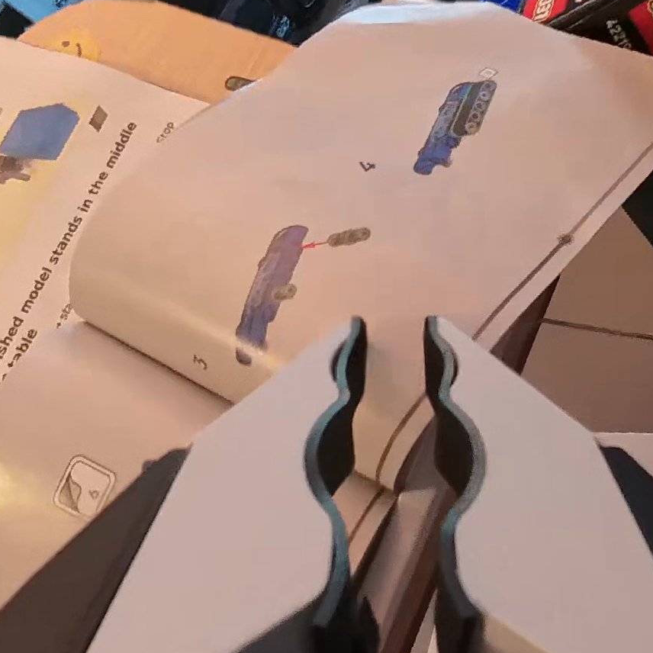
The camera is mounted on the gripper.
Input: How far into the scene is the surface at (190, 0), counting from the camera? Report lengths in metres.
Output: Depth: 3.487 metres.
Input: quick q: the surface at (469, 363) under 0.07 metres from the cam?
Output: nope
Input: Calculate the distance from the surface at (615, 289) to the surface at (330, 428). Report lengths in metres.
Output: roughly 0.336 metres
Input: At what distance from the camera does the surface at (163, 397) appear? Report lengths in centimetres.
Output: It's about 19.1 centimetres away.
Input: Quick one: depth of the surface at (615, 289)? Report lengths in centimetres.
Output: It's roughly 37.7 centimetres from the lens.
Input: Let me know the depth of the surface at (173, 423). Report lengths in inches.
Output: 7.3 inches.
